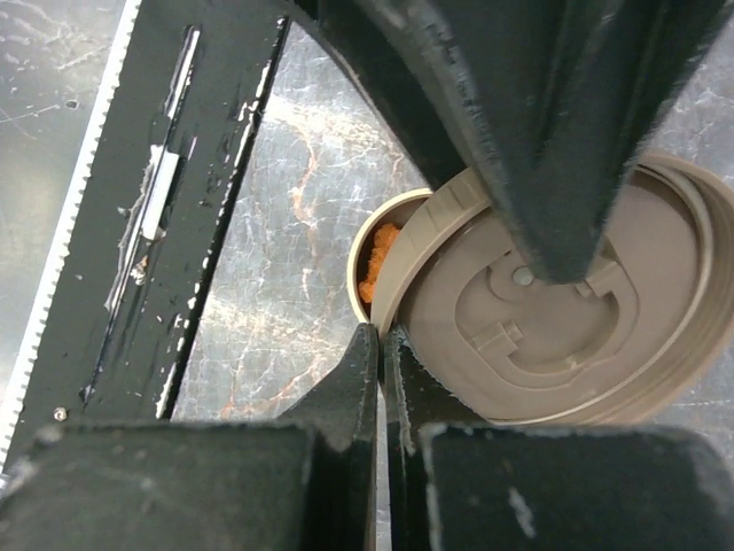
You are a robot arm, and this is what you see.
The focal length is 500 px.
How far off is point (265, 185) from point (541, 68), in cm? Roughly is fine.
It's about 32 cm.

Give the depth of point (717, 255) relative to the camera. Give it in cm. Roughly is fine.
15 cm from the camera.

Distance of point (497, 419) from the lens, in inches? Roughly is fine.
The camera is 7 in from point (497, 419).

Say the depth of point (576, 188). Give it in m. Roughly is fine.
Roughly 0.11 m.

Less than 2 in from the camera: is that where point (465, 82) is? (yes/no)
No.

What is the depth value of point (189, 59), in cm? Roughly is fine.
That's 39 cm.

